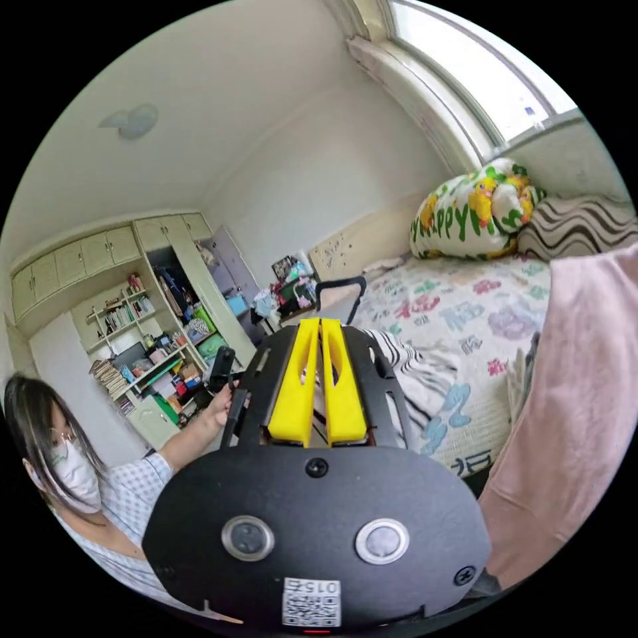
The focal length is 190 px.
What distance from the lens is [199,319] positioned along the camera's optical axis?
2.645 meters

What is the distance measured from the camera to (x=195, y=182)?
2230mm

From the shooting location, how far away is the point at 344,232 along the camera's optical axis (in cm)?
237.7

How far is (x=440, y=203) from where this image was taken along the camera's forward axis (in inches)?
40.10

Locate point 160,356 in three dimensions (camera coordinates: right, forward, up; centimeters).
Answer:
(-214.2, 200.4, -47.1)

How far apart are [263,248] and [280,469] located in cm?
333.7

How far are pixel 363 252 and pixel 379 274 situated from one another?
59.9 centimetres

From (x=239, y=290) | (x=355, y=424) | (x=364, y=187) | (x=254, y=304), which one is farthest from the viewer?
(x=239, y=290)

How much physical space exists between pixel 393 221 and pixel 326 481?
2.601 meters

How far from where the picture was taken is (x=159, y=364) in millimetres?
1922

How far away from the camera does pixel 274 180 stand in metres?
2.374

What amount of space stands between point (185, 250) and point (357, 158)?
304.2 cm

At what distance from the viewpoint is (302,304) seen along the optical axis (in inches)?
98.73

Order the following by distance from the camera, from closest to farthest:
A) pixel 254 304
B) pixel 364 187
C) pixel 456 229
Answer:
pixel 456 229
pixel 364 187
pixel 254 304

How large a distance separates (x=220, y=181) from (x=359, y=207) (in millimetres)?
2574

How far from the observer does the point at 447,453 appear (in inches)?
10.04

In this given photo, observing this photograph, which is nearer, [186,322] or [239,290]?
[186,322]

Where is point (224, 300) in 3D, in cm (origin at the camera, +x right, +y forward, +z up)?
(-164.7, 307.9, 39.3)

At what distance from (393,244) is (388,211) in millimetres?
434

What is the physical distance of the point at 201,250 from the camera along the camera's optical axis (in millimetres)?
2954

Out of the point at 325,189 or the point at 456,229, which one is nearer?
the point at 456,229

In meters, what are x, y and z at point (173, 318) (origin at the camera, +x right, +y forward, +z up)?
(-2.100, 2.259, 0.051)

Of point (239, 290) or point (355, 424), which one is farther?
point (239, 290)
